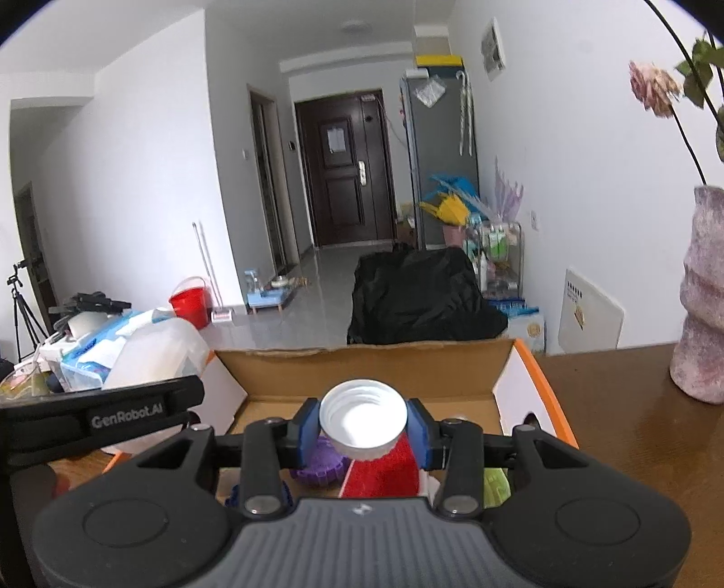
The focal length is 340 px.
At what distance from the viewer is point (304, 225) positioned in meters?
4.283

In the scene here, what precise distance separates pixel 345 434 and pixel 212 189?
265.3cm

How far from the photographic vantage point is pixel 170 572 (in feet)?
0.111

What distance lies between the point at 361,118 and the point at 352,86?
485 mm

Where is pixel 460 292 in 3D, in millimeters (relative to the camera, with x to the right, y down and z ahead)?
(382, -136, 1297)

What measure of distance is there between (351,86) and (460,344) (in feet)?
14.929

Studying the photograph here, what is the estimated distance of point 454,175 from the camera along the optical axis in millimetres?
2499

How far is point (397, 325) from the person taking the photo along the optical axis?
4.332ft

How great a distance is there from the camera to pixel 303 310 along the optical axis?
104.34 inches

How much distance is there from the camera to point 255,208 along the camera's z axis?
294.2 cm

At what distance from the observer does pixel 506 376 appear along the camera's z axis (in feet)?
1.007

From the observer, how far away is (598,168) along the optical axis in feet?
2.629

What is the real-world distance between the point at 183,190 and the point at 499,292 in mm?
2418

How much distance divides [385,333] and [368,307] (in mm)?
121

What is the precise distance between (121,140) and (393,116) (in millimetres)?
3222

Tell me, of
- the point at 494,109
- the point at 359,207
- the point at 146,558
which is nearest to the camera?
the point at 146,558

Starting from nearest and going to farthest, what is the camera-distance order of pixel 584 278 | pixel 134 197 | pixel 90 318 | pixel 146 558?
pixel 146 558, pixel 90 318, pixel 584 278, pixel 134 197

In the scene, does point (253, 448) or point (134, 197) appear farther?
point (134, 197)

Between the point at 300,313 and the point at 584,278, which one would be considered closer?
the point at 584,278

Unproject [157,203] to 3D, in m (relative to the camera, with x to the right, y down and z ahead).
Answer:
(-1.715, -1.023, 2.284)

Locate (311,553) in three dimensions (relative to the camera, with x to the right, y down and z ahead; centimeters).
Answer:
(-0.8, 3.6, 4.4)

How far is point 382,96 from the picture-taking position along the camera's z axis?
3625mm

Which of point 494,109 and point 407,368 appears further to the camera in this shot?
point 494,109
